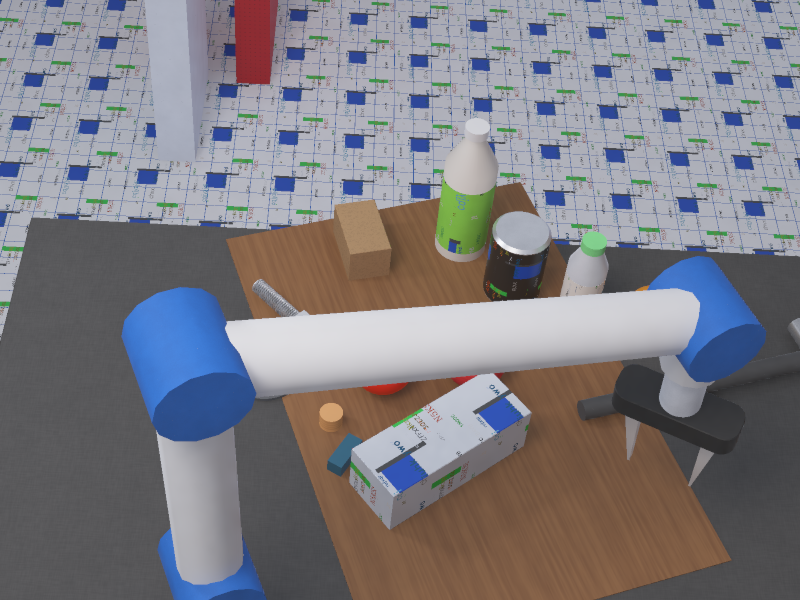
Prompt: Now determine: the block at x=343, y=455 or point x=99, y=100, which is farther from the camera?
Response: point x=99, y=100

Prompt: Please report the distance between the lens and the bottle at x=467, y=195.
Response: 1.71 meters

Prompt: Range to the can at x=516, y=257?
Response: 1.67 meters

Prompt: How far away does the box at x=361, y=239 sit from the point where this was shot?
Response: 1.74 meters

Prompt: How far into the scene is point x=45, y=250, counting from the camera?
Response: 1.76 meters

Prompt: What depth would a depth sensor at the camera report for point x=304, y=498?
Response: 1.55 meters

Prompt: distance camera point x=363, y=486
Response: 1.53 meters

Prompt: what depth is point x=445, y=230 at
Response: 1.77 meters

